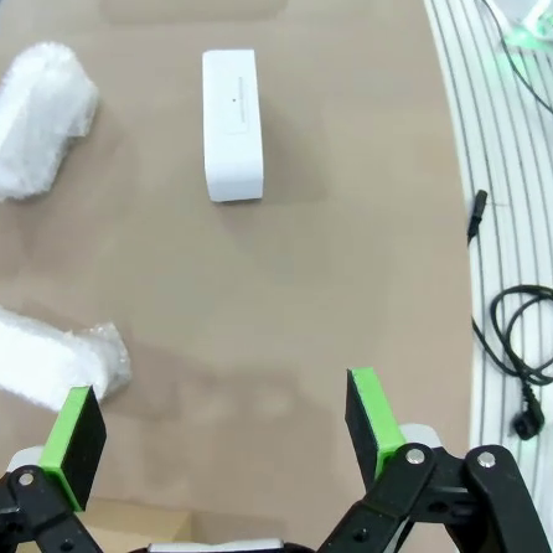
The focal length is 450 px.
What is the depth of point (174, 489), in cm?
35.8
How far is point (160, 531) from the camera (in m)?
0.300
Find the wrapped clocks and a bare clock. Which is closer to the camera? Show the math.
Wrapped clocks: pixel (27, 355), depth ≈ 32.1 cm
Bare clock: pixel (232, 124), depth ≈ 36.0 cm
Compare the depths: 32.1 < 36.0
Closer: wrapped clocks
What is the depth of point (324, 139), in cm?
42.5
